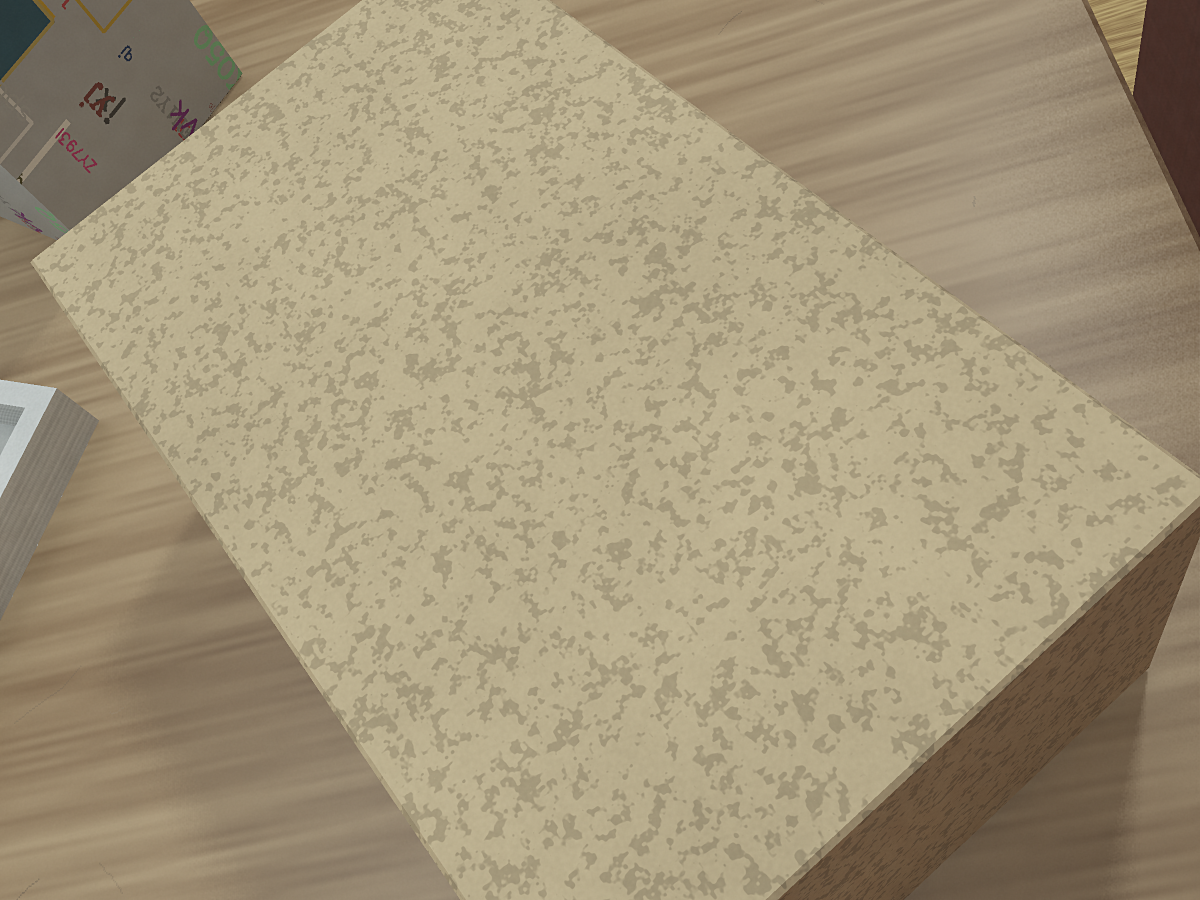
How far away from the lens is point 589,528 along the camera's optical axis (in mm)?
175

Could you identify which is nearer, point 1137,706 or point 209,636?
point 1137,706

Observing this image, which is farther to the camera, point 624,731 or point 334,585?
point 334,585

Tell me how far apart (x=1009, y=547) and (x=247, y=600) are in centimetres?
18.3

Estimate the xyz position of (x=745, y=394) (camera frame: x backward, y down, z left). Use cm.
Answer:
(-17.8, -0.8, -2.1)

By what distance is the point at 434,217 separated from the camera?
0.693ft

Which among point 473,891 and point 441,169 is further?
point 441,169

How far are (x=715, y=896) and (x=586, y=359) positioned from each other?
81 mm

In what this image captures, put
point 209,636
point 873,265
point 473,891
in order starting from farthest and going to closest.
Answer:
point 209,636
point 873,265
point 473,891

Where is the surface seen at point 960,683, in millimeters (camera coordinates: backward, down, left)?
(-151, 29, -45)

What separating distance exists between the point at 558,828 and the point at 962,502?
68mm

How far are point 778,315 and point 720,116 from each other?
0.459 feet

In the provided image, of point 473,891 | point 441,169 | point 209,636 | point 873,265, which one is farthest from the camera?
point 209,636

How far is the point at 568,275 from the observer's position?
197 millimetres

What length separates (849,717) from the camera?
15.3 centimetres

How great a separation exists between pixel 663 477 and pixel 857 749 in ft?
0.15

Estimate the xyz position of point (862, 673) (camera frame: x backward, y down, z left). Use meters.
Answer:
(-0.155, 0.029, -0.033)

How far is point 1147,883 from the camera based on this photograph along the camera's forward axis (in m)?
0.20

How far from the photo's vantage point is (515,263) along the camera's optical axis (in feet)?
0.66

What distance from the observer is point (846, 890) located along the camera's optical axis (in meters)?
0.17

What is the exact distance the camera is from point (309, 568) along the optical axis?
18.5 centimetres

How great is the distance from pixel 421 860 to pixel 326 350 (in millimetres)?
105

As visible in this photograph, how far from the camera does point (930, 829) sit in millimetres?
183
